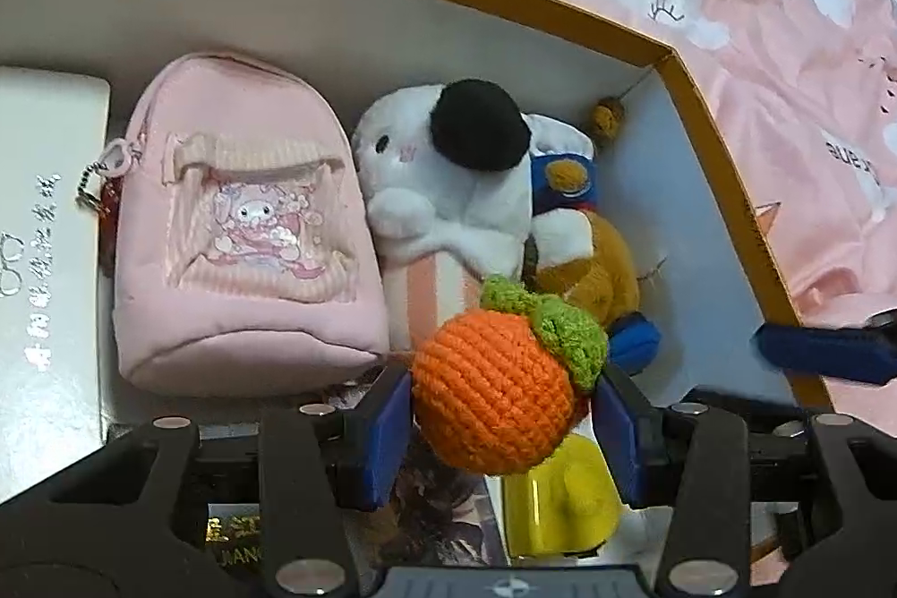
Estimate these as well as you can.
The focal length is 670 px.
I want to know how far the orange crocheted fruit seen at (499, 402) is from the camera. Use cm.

~13.2cm

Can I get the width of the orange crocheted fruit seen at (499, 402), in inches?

~1.3in

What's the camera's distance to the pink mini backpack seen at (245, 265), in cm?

~18.7cm

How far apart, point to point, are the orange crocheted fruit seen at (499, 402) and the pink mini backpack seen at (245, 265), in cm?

~9.7cm

